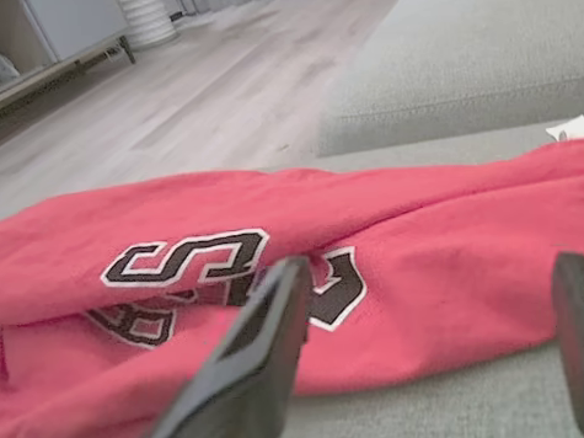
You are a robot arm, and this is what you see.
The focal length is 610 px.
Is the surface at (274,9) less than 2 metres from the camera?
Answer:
No
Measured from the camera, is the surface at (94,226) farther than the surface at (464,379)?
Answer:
Yes
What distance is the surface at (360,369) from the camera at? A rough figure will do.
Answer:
0.21 metres
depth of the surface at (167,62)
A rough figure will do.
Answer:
2.98 metres
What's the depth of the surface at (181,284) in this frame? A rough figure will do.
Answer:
0.27 metres
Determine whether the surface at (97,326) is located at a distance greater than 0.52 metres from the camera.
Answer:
No
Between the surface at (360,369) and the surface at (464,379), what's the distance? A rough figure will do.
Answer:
0.04 metres
